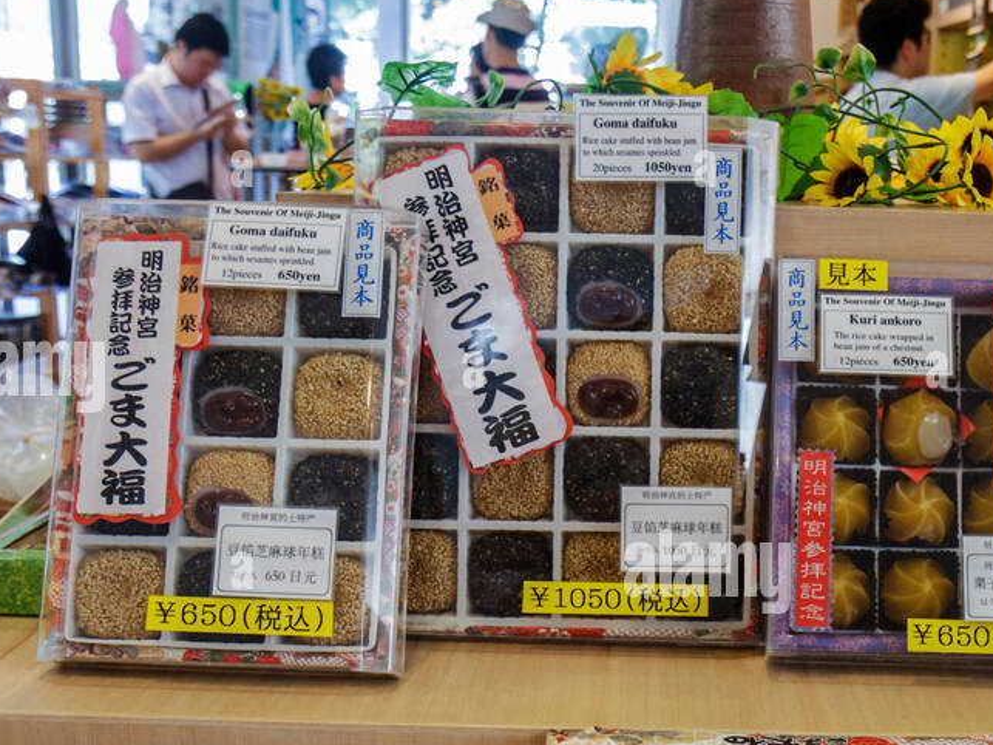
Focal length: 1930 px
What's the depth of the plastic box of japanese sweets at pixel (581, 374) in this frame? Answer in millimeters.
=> Approximately 779 millimeters
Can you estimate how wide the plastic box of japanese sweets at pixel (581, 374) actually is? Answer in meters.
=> Approximately 0.139 meters
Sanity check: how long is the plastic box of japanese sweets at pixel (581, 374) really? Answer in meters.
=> Approximately 0.212 meters
